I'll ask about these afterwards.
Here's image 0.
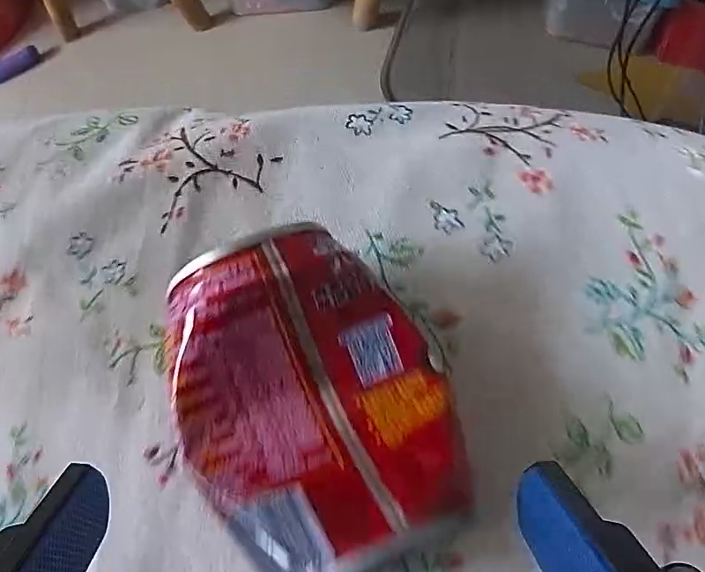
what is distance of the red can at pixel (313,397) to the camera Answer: ~0.116 m
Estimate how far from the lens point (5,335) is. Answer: ~0.163 m
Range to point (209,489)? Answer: ~0.111 m
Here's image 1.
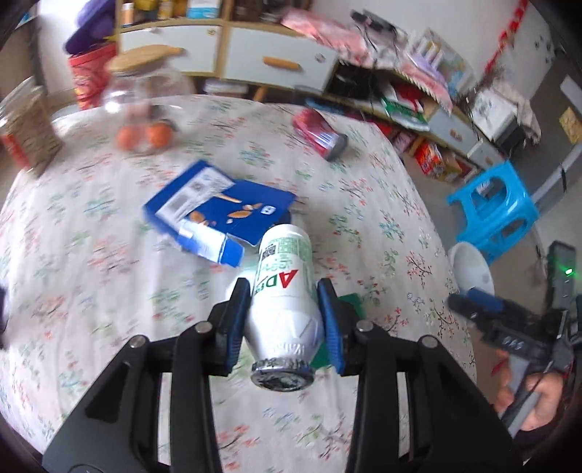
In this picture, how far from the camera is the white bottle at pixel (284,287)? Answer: ~0.097 m
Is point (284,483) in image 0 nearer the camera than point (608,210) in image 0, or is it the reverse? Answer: Point (284,483) in image 0
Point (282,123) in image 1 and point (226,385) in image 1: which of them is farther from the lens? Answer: Point (282,123) in image 1
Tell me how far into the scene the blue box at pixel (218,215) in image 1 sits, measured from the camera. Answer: ~0.195 m
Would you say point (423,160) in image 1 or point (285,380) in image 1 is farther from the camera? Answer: Point (423,160) in image 1
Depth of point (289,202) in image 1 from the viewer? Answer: ~0.219 m
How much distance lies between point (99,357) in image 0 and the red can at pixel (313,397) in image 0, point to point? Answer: ~0.083 m
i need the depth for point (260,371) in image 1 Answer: ~0.070 m
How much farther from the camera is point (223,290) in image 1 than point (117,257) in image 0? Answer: 0.027 m
